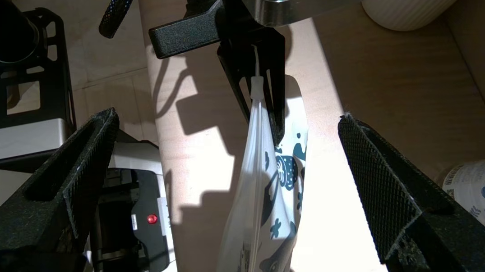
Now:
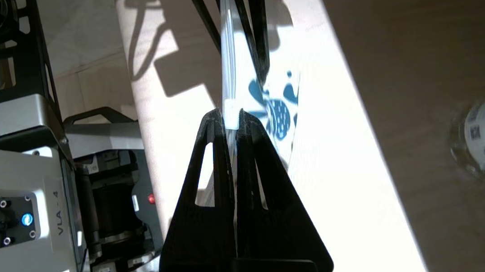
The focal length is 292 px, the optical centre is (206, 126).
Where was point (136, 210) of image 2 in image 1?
[135, 229]
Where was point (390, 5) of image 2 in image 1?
[384, 74]
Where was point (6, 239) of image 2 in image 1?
hidden
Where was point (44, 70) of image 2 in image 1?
[67, 96]
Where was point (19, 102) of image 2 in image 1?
[42, 124]
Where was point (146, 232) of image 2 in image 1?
[141, 250]
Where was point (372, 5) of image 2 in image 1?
[369, 72]
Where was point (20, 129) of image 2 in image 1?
[41, 150]
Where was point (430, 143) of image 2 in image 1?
hidden
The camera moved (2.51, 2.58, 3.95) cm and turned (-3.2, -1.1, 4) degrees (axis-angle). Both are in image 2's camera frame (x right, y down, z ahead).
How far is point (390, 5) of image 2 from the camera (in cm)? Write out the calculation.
In image 1: (384, 74)
Lens distortion: small
Corrected for the turn = (384, 74) rotated by (3.2, 1.1, -4) degrees = (389, 43)
Disparity in y = 43 - 5 = 38 px
Pixels from centre = 43 - 126 = -83 px
Depth = (focal length * move down - pixels from centre * move ahead) / disparity = (292 * 2.58 - (-83) * 3.95) / 38 = (753.36 - (-327.85)) / 38 = 1081.21 / 38 = 28.5 cm
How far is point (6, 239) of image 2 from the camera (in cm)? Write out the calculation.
In image 1: hidden, so can't triangulate
Depth ~ 42.2 cm
